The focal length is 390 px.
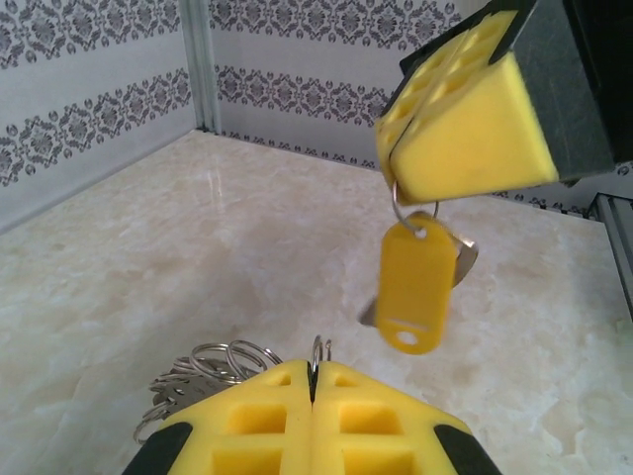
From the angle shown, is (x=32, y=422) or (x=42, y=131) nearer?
(x=32, y=422)

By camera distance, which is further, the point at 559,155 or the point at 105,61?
the point at 105,61

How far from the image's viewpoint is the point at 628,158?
0.416 feet

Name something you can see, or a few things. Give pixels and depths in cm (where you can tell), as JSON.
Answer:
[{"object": "metal blade", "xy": [465, 259]}, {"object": "key", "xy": [415, 282], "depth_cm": 11.6}]

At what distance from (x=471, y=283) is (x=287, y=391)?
0.401 metres

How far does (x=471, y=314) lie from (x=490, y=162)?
1.087ft

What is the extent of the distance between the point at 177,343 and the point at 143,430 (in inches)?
3.22

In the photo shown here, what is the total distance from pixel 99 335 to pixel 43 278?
121 mm

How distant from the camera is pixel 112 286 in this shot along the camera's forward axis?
414 millimetres

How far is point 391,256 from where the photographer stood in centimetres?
11.7

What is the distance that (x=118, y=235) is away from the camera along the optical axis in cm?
48.6

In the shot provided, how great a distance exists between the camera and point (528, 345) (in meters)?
0.365

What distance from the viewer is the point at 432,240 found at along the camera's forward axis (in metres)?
0.109

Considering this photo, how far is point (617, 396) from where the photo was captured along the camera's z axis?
1.065ft

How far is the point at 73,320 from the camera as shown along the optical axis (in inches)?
14.82

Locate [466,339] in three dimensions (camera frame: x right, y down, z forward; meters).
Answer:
(0.149, 0.094, 0.368)

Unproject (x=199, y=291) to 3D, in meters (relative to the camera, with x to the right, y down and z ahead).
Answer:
(-0.117, 0.054, 0.412)
